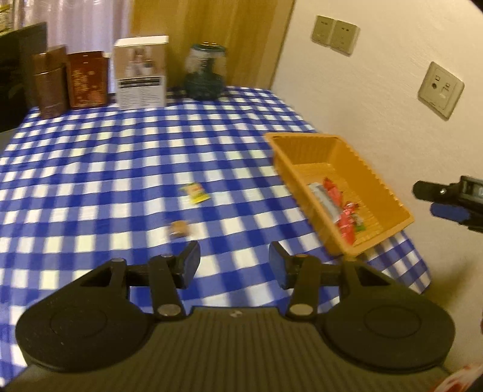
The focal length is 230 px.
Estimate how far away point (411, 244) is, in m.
0.360
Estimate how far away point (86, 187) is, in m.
0.327
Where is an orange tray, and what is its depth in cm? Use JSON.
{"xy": [374, 184], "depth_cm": 39.6}
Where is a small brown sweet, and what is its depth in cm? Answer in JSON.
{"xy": [180, 228], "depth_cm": 30.1}
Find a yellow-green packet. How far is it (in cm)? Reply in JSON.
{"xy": [195, 193], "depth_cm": 35.3}
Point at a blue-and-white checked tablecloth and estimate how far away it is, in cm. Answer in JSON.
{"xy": [91, 169], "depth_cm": 35.7}
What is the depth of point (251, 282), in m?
0.271
